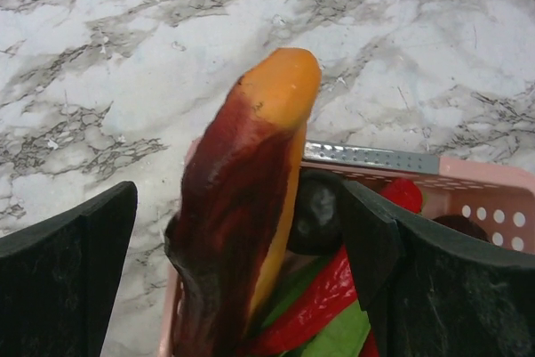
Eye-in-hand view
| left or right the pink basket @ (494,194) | right |
